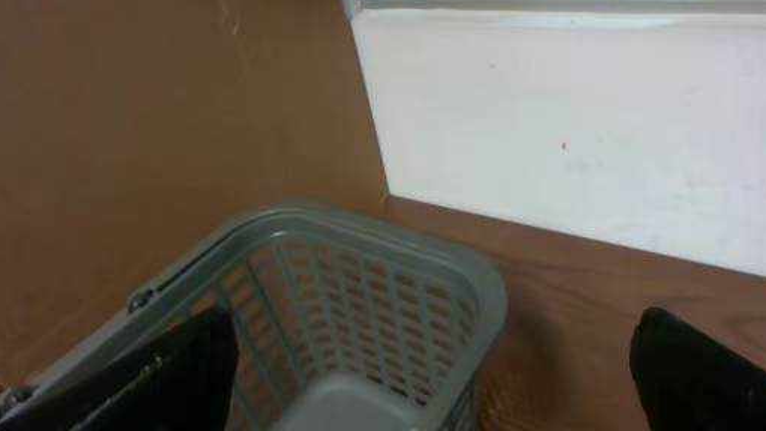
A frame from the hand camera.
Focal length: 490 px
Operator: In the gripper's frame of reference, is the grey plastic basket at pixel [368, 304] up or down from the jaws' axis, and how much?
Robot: 28.0 cm down
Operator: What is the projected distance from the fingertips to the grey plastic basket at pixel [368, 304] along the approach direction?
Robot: approx. 31.5 cm
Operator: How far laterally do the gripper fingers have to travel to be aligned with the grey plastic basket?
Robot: 6.3 cm left
